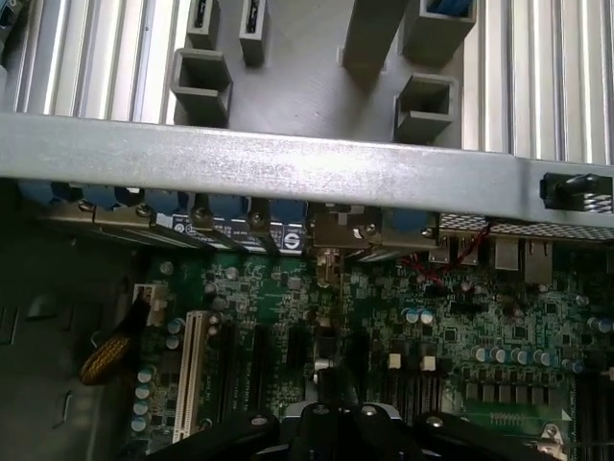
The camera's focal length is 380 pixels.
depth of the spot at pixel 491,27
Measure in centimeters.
29.8
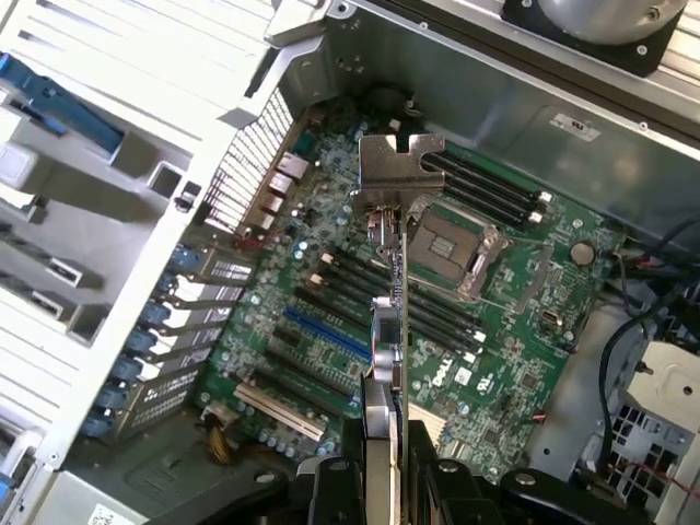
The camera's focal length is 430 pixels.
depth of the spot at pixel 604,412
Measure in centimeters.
33.6
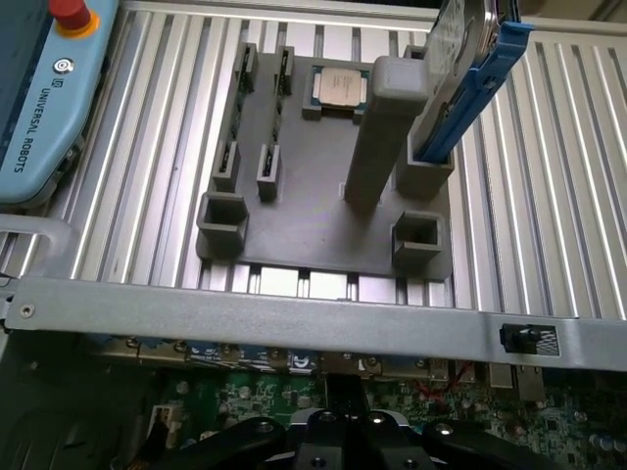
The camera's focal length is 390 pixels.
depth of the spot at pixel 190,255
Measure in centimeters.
31.3
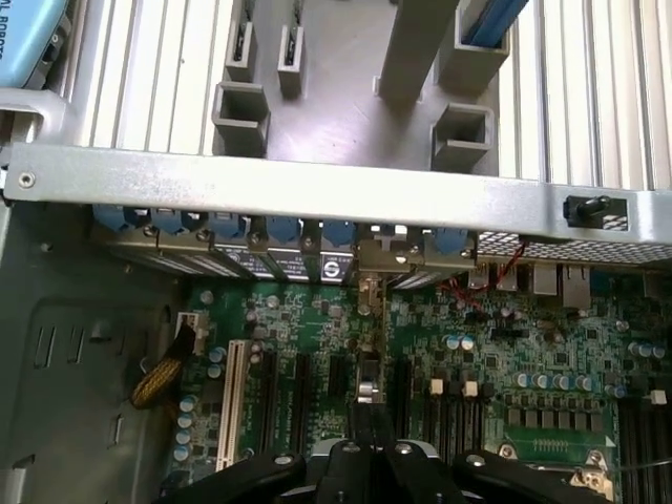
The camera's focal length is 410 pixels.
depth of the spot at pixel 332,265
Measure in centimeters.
19.0
